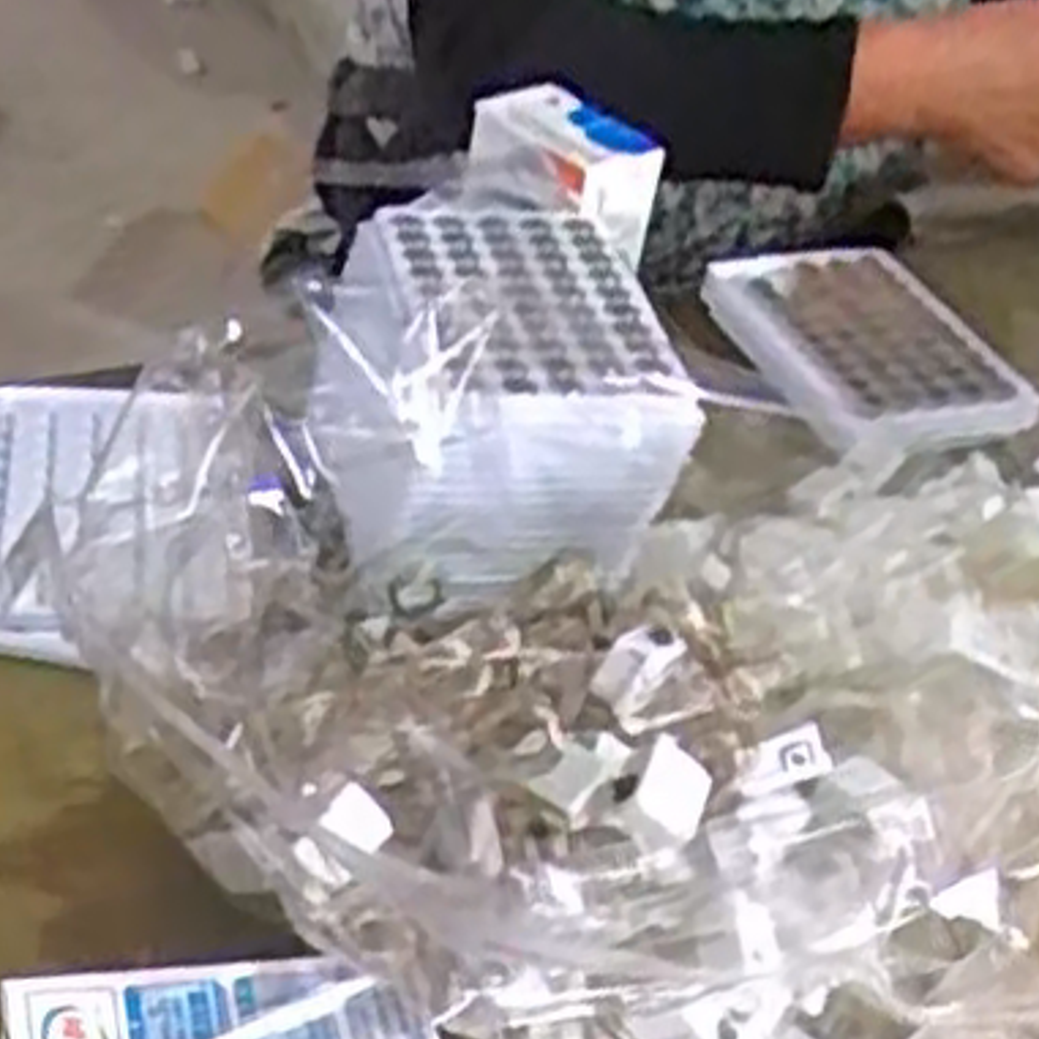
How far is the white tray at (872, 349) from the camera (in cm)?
74.9
